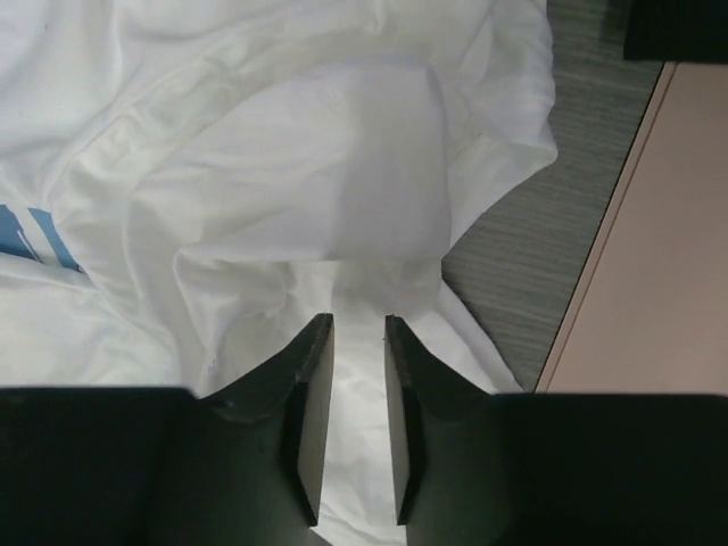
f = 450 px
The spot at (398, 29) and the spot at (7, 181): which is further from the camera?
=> spot at (7, 181)
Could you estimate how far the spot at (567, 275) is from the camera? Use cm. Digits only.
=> 17.7
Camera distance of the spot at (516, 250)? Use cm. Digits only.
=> 17.6
